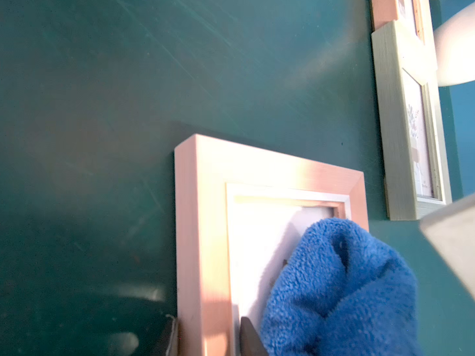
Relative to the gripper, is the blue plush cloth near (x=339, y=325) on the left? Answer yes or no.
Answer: No.
